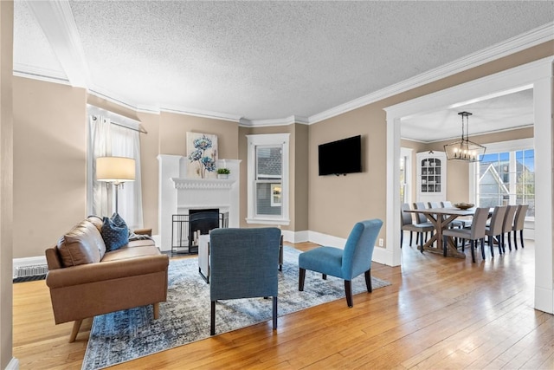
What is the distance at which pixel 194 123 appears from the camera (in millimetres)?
5359

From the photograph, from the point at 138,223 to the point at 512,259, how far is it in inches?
259

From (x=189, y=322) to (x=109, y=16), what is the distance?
113 inches

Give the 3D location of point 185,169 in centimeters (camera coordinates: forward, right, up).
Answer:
(524, -180, 31)

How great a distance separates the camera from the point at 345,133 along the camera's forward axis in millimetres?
5008

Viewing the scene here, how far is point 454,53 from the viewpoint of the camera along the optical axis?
3041mm

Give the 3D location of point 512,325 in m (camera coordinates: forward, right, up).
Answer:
(2.34, 2.08, -1.24)

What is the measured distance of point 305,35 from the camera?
270 cm

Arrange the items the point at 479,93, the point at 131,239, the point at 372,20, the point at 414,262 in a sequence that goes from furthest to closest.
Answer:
1. the point at 414,262
2. the point at 131,239
3. the point at 479,93
4. the point at 372,20

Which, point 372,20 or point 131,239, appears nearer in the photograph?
point 372,20

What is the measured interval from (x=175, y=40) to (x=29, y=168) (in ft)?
8.83

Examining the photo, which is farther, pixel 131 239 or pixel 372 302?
pixel 131 239

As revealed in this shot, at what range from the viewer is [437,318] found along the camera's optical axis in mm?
2477

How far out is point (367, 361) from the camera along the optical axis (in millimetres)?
1868

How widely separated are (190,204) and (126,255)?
2.33 meters

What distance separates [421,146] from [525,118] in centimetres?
248

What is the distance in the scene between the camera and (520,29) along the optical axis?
258 cm

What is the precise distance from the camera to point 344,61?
10.7 feet

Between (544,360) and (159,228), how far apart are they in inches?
206

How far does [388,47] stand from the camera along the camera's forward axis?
9.60 ft

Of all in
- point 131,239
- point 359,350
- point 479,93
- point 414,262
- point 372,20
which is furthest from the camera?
point 414,262

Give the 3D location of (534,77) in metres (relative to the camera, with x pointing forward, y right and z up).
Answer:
(2.65, 2.57, 1.07)

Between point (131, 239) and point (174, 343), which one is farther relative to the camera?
point (131, 239)
